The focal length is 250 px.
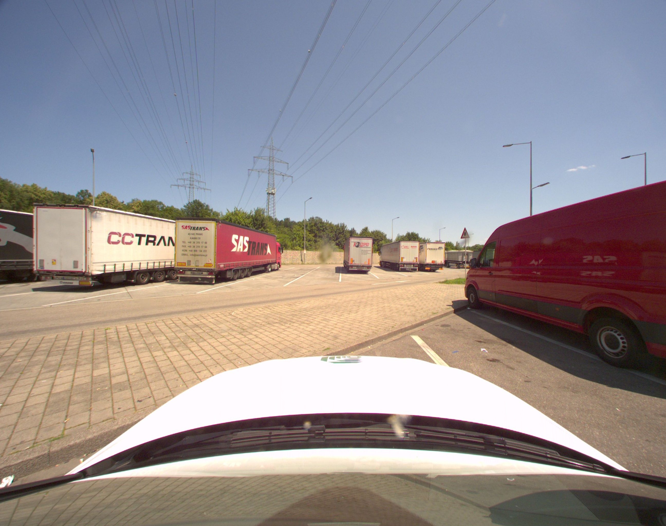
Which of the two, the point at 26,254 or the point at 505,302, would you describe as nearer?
the point at 505,302

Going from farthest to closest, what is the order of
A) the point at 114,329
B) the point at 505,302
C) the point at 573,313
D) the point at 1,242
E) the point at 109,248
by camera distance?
the point at 1,242, the point at 109,248, the point at 505,302, the point at 114,329, the point at 573,313

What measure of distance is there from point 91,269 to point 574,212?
1726 centimetres

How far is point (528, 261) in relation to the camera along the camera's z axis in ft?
17.9

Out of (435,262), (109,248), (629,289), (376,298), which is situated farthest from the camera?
(435,262)

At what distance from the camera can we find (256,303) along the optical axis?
8952 mm

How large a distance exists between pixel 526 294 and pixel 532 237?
1218mm

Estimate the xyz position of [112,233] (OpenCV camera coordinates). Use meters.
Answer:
(-11.31, -1.39, 12.51)

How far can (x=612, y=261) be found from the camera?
3.63 metres

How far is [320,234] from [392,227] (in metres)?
22.8

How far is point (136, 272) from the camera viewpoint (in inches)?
557

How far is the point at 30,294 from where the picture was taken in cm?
1117

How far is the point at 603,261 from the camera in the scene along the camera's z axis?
12.4ft

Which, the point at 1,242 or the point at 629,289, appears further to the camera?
the point at 1,242

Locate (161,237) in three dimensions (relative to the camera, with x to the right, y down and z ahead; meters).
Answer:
(-11.15, -1.50, 15.81)

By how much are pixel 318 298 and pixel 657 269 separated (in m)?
7.73

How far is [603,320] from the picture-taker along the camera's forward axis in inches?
147

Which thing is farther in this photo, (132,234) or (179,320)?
(132,234)

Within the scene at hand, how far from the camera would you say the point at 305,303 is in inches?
319

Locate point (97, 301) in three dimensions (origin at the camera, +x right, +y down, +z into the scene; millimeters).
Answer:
(-9456, 1569, 9808)

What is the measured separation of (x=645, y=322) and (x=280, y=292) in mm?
11206

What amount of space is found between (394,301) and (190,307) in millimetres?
6854

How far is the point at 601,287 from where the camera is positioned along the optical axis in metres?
3.77
